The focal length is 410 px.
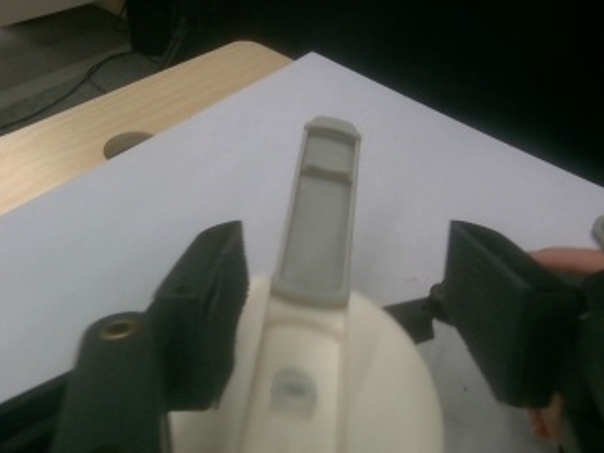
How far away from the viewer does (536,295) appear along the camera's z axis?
2.67 inches

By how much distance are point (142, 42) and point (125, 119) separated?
136.2 cm

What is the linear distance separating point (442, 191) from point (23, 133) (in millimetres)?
365

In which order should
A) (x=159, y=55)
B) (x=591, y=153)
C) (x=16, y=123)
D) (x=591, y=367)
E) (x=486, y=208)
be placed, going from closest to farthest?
(x=591, y=367) → (x=486, y=208) → (x=591, y=153) → (x=16, y=123) → (x=159, y=55)

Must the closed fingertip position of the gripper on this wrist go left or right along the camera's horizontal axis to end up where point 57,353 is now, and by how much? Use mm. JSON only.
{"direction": "left", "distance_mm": 140}

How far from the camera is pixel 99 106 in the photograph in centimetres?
39.4

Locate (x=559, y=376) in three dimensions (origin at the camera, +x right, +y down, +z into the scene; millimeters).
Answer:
(45, 26, 71)

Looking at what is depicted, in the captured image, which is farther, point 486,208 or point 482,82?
point 482,82

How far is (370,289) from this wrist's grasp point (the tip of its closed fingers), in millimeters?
169

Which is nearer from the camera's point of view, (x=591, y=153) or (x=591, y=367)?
(x=591, y=367)

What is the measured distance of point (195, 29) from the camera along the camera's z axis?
135.3 cm

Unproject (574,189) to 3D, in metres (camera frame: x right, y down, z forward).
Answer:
(0.260, -0.035, 0.386)

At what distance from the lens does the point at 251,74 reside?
0.48 m

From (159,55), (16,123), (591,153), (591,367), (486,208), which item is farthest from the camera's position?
(159,55)

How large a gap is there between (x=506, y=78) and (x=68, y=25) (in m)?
1.92

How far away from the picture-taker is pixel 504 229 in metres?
0.33

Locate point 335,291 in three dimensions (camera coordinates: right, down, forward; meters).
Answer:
(0.011, 0.022, 0.135)

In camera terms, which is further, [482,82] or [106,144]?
[482,82]

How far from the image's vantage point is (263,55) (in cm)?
51.1

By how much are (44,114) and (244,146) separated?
1334 millimetres

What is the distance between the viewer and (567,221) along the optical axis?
352mm

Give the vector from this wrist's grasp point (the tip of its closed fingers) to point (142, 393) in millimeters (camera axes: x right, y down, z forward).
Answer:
(-31, 14, -61)

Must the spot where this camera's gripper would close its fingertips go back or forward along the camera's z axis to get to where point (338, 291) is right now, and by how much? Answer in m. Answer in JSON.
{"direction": "forward", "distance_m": 0.022}

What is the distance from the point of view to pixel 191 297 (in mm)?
70

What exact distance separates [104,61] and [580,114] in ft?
5.49

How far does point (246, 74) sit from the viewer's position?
47.6 centimetres

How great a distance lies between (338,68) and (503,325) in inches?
17.69
